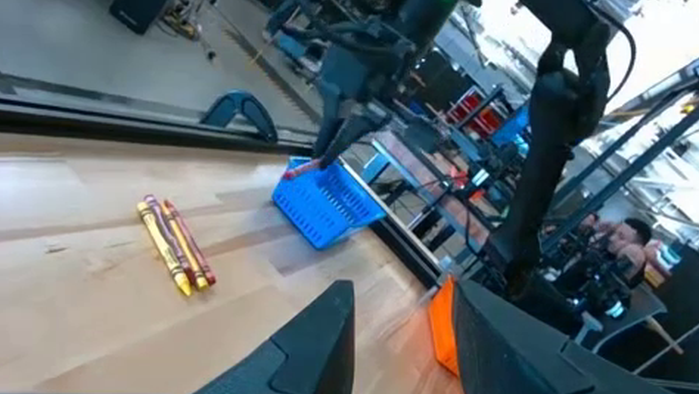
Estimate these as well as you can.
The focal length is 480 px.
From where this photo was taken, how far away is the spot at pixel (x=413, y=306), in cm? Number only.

65.6

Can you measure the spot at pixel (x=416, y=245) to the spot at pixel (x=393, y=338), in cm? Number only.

31.4

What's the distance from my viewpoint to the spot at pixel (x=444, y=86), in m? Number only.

3.990

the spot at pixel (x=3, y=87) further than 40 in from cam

Yes

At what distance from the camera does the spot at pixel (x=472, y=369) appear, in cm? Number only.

8.7

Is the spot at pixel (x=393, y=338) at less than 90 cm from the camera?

Yes

